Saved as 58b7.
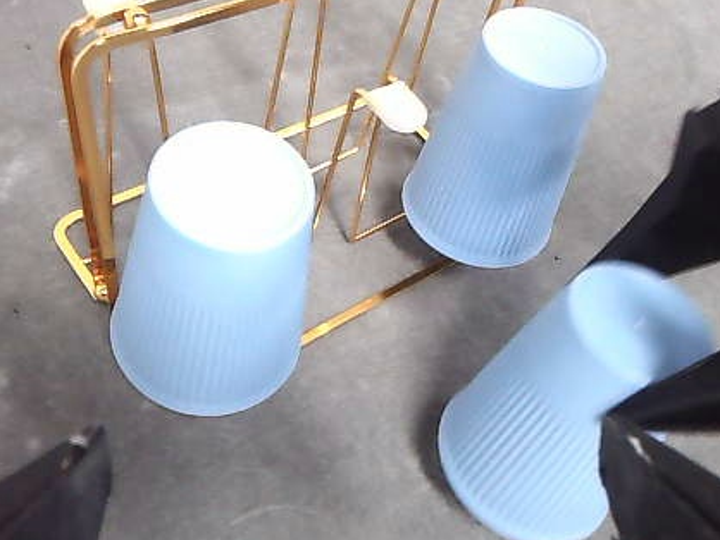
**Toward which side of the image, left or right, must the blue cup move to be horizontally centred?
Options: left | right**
left

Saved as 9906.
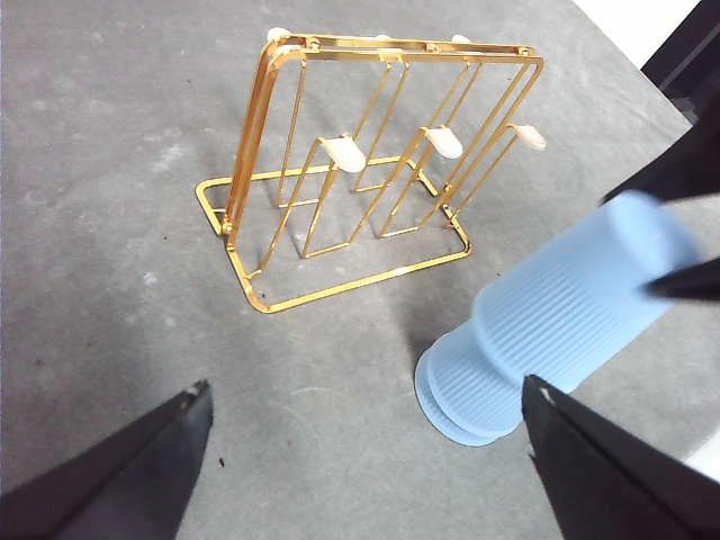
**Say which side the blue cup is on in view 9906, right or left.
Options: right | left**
right

